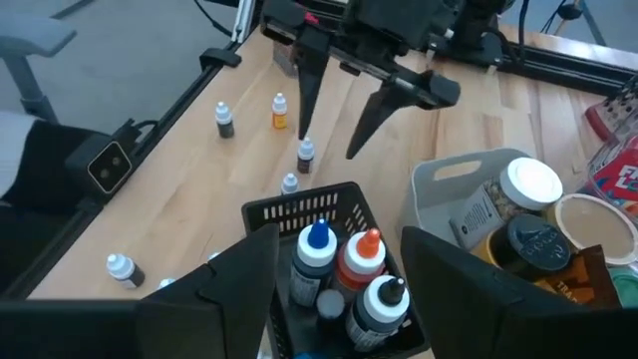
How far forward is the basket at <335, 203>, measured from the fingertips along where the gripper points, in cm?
19.8 centimeters
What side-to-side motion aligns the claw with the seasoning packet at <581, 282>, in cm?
16.4 centimeters to the right
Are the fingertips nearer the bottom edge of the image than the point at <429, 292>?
no
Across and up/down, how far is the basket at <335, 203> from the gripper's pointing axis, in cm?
0.8 centimeters to the right, 7.8 centimeters down
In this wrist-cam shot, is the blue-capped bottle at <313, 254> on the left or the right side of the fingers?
left
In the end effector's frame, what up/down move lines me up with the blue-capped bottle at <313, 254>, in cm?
7.0 centimeters down
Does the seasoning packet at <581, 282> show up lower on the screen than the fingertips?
yes
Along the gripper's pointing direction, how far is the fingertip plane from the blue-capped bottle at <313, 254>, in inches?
3.8 inches
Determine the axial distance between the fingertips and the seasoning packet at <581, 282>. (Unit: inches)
3.1 inches
